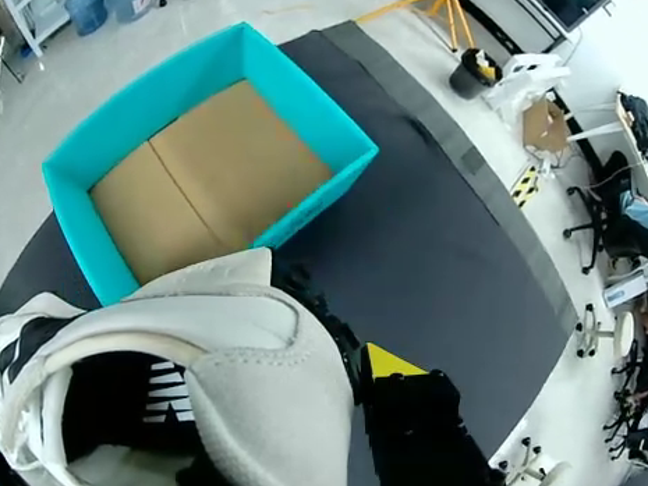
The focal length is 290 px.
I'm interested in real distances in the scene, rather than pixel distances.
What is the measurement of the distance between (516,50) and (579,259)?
6.241 ft

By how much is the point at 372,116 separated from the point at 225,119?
0.27 meters

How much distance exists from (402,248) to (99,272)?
0.45 metres

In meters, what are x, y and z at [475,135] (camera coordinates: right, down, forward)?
(0.919, -0.657, 1.529)

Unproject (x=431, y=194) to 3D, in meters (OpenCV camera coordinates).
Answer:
(0.196, -0.090, 0.508)

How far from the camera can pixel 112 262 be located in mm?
327

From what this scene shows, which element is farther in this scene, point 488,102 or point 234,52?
point 488,102

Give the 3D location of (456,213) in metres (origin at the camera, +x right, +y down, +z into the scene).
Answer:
(0.250, -0.055, 0.513)

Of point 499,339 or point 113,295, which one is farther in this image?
point 499,339

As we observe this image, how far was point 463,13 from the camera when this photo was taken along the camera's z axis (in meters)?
1.82

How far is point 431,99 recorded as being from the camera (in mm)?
551

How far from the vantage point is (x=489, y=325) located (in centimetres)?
49.2

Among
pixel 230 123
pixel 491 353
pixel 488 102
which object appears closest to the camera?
pixel 230 123

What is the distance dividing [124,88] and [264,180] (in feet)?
0.87

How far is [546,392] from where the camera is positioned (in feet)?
4.50

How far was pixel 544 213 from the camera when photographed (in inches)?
61.36

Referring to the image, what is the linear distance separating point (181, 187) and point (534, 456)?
2.48m

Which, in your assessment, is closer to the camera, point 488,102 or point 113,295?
point 113,295

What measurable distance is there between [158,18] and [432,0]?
214.7cm

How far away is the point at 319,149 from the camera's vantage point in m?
0.45

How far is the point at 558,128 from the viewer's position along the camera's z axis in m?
1.49

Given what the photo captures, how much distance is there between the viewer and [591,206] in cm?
159.5

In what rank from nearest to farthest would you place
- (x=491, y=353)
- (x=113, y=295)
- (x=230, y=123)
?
(x=113, y=295)
(x=230, y=123)
(x=491, y=353)
